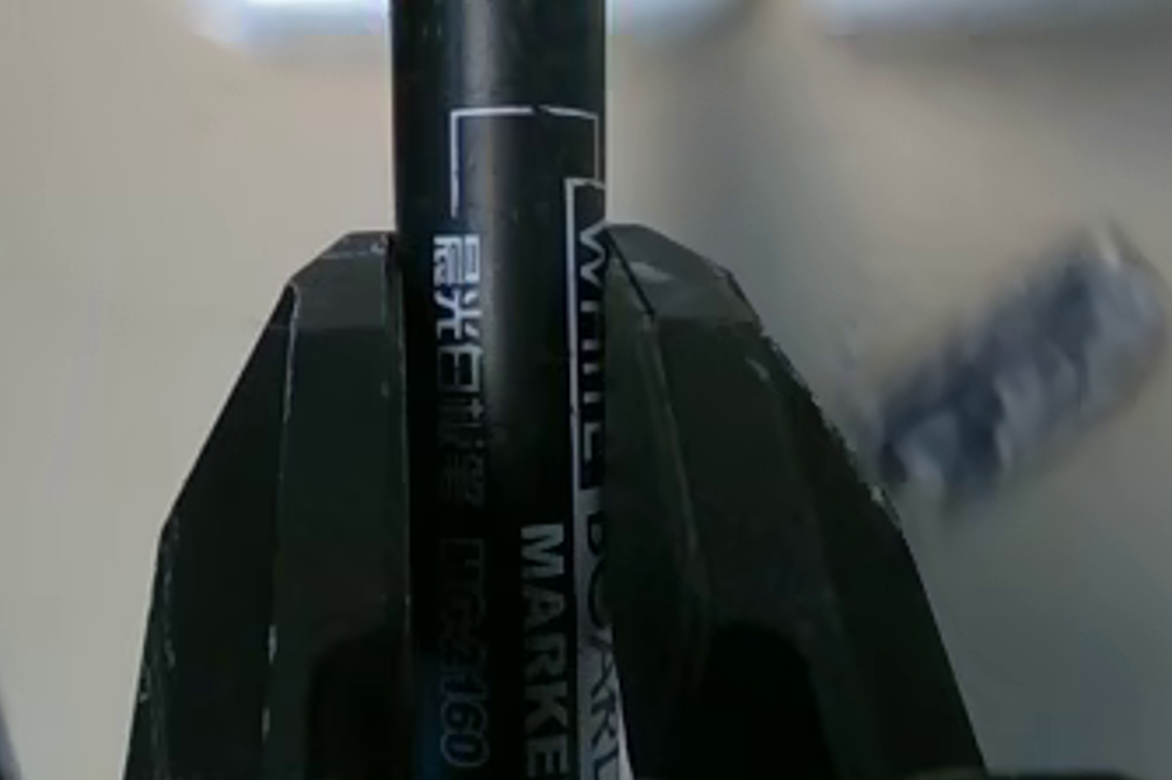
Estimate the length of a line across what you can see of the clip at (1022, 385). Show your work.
Actual size ≈ 2.3 cm
Edge pixels: (970, 315), (1069, 450)
Size in pixels = √((1069 - 970)² + (450 - 315)²) = 167 px
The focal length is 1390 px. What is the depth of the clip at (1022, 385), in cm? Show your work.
Depth = focal length × actual size / size in pixels = 1390 × 2.3 / 167 = 19.1 cm
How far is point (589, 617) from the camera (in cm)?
11.1
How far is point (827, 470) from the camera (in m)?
0.091
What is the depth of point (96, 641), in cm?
21.1
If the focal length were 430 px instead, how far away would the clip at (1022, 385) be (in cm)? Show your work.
Depth = focal length × actual size / size in pixels = 430 × 2.3 / 167 = 5.9 cm
